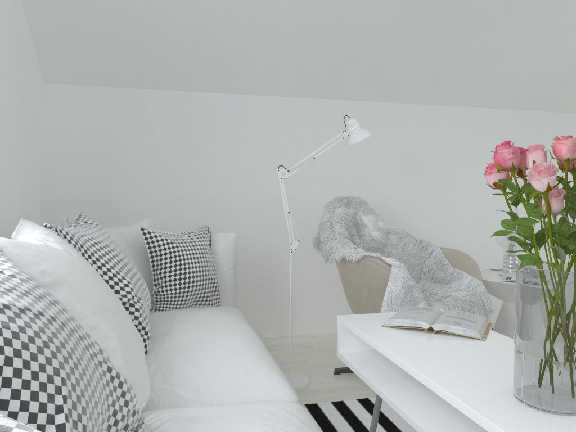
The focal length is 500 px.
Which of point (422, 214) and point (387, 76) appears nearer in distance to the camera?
point (387, 76)

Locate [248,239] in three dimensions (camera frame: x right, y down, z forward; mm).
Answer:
(-264, 159, 3324)

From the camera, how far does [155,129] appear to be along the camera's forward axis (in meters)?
3.14

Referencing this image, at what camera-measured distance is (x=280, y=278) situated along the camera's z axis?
339 centimetres

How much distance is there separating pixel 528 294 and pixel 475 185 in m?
2.81

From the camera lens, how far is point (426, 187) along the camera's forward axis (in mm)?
3632

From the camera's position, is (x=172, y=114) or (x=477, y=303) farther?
(x=172, y=114)

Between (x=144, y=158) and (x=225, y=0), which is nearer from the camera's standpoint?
(x=225, y=0)

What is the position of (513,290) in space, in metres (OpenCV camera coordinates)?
(1.19, 0.39, 2.64)

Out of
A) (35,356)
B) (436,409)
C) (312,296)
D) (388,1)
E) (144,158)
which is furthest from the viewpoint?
(312,296)

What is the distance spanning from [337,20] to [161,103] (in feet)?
3.92

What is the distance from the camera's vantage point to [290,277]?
2543 mm

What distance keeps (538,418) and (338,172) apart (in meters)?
2.53

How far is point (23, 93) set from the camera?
8.22ft

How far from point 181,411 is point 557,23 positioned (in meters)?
3.14

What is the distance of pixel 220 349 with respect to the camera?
1666mm

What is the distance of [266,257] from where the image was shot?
3360mm

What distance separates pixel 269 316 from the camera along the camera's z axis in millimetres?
3383

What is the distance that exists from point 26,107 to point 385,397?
224cm

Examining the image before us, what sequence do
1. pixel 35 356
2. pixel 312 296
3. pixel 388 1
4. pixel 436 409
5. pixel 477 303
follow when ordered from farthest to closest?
pixel 312 296 → pixel 388 1 → pixel 477 303 → pixel 436 409 → pixel 35 356

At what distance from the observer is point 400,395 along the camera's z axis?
150 centimetres

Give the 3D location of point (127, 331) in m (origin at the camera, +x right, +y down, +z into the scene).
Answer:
(-0.42, 0.30, 1.30)

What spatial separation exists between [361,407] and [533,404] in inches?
51.3
